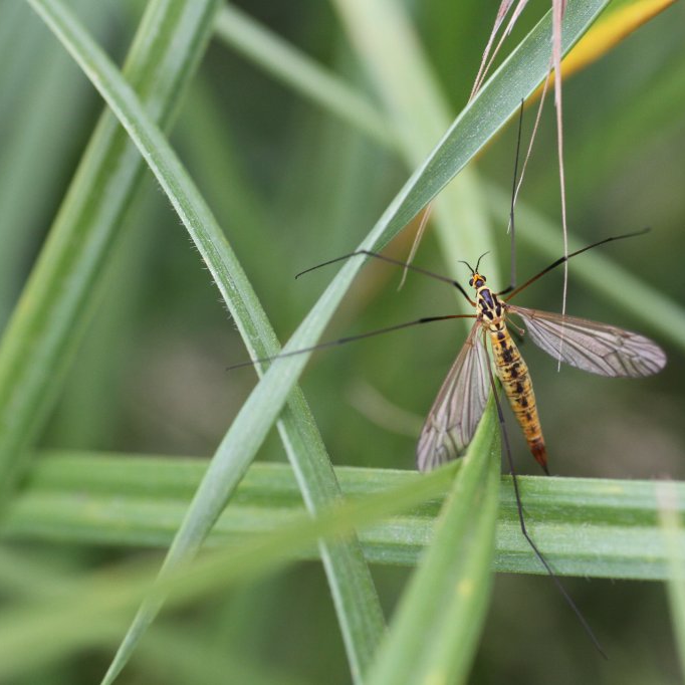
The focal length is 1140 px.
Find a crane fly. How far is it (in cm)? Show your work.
Pixel: (511, 372)
Endpoints: (236, 366), (656, 372)
Size in pixels = sqrt((656 - 236)^2 + (372 - 366)^2) = 420 px
Physical size: about 4.3 cm
Depth = focal length * physical size / size in pixels = 1140 * 4.3 / 420 = 11.7 cm
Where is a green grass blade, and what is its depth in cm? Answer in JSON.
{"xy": [552, 508], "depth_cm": 8.5}
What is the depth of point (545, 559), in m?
0.084
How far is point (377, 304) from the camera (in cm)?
16.0
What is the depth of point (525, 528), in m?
0.085
